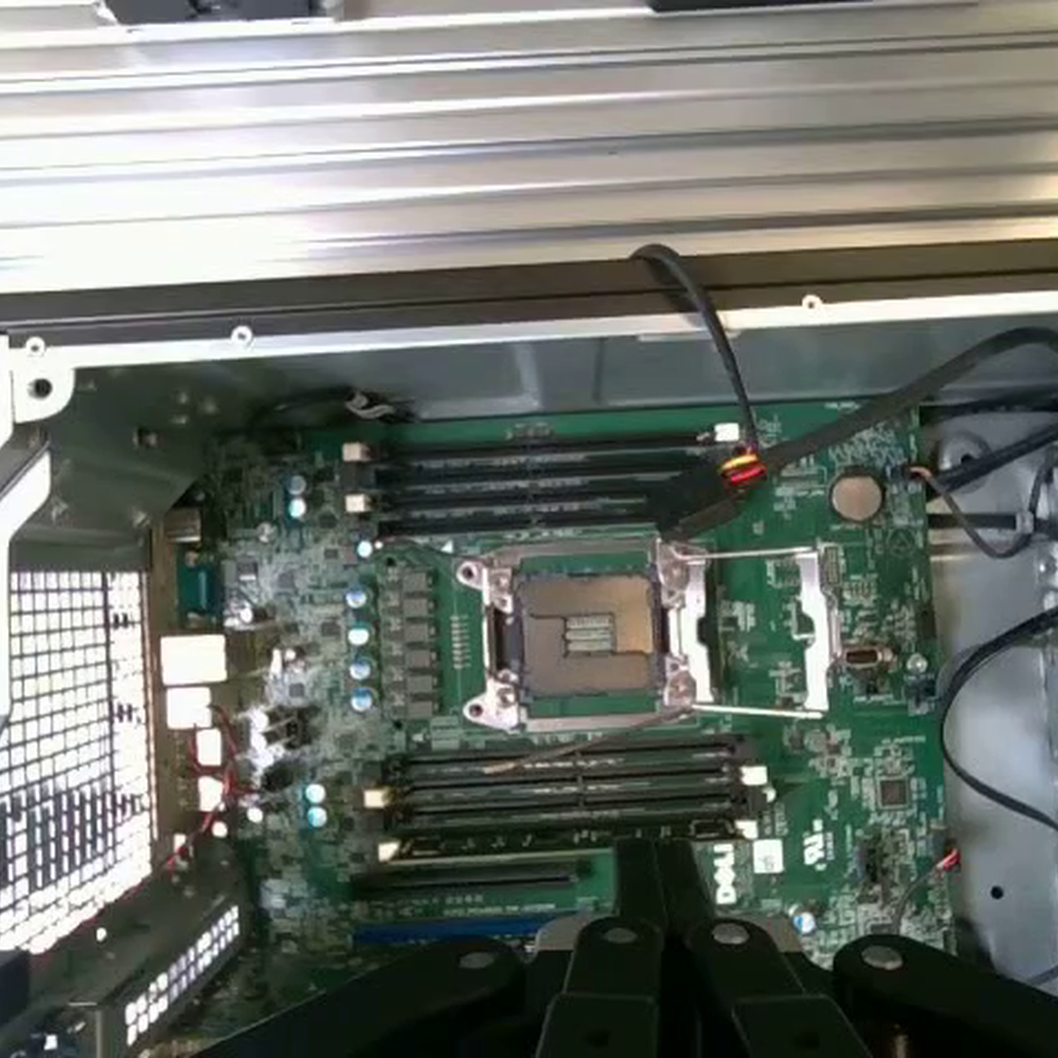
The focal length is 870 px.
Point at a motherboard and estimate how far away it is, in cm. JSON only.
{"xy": [499, 682], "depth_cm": 35.3}
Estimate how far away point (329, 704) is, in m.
0.36
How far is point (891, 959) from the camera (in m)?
0.10
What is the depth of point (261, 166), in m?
0.38
